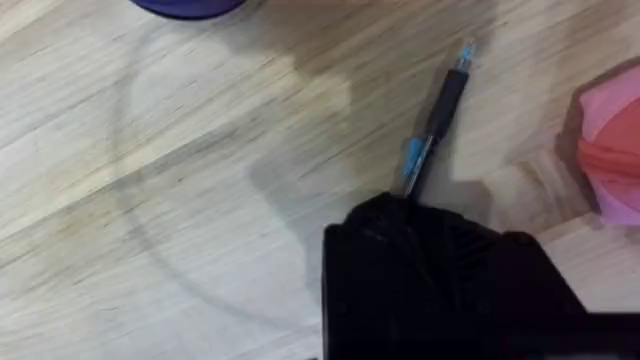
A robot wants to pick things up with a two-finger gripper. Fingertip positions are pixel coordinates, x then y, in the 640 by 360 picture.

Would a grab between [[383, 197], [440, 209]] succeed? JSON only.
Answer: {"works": false, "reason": "slips"}

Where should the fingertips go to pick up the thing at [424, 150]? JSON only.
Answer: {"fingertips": [[416, 89], [477, 104]]}

